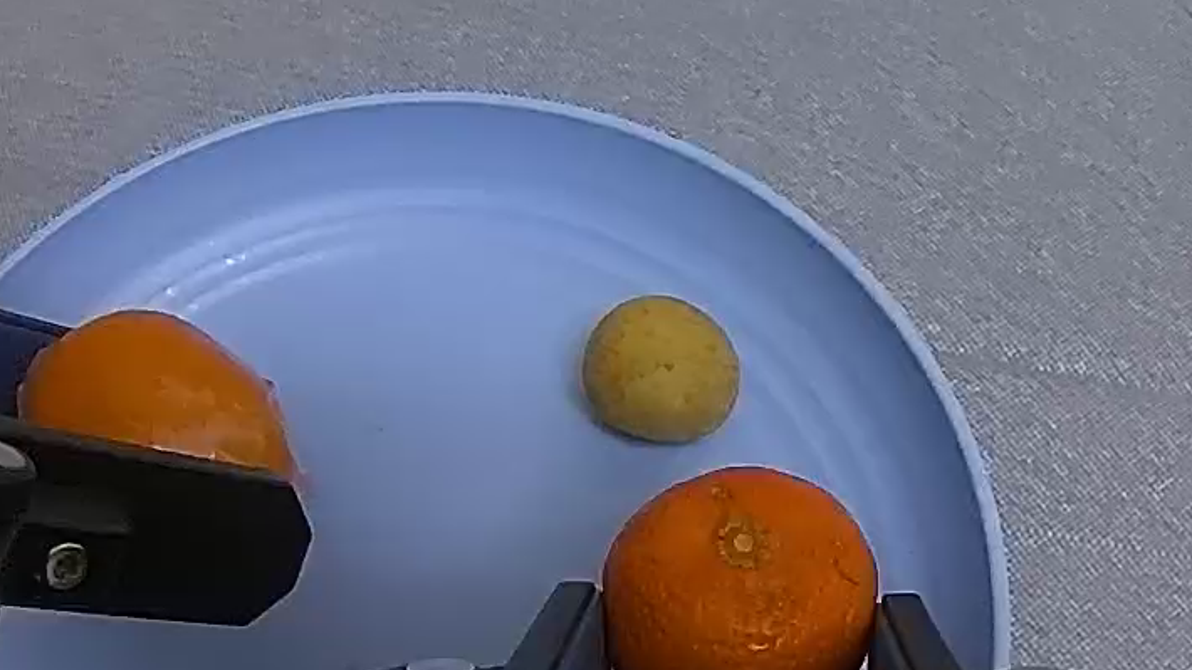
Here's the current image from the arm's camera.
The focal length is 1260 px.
Which border of the frame, right or left, lies nearest the blue plate at x=412, y=264?
Left.

Sorting objects by depth in ascending order, with depth measured from the camera, which comes first, the orange fruit at x=737, y=581 or the small yellow fruit at x=663, y=376?
The orange fruit.

Should a rope on the blue plate at x=412, y=264 be pulled leftwards to centre it in the frame?
No.

